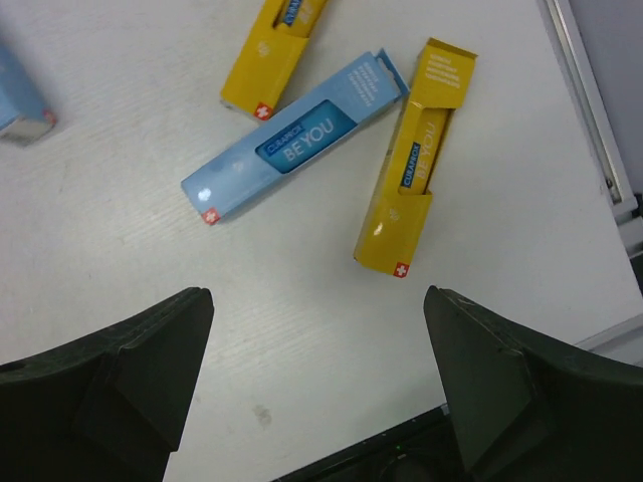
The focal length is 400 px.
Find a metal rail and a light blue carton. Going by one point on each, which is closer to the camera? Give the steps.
Metal rail: pixel (593, 111), depth: about 31.5 cm
Light blue carton: pixel (297, 135), depth: about 27.5 cm
Comparison: 27.5 < 31.5
Answer: light blue carton
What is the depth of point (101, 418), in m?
0.077
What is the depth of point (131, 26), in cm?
28.7
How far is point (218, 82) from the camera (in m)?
0.294
